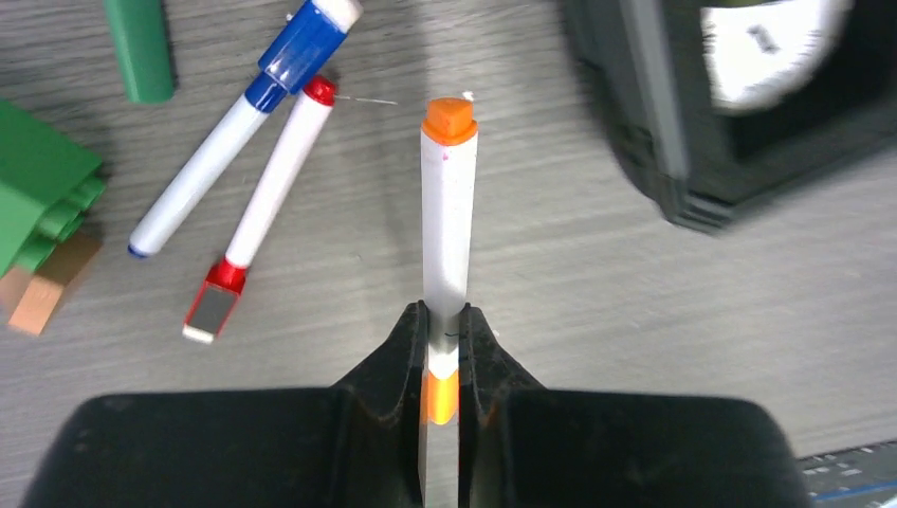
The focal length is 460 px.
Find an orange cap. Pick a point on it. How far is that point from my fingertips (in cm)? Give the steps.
Where the fingertips would meet: at (440, 311), depth ≈ 14.9 cm
Orange cap: at (450, 126), depth ≈ 9.8 cm
Forward = object depth − fingertip depth = 9.8 − 14.9 = -5.1 cm
Right of the fingertips ≈ 0.3 cm
Down from the fingertips ≈ -4.6 cm
Distance = √(forward² + right² + down²) = √((-5.1)² + 0.3² + (-4.6)²) = 6.9 cm
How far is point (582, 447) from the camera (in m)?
0.032
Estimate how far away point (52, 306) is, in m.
0.141
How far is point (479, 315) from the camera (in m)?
0.124
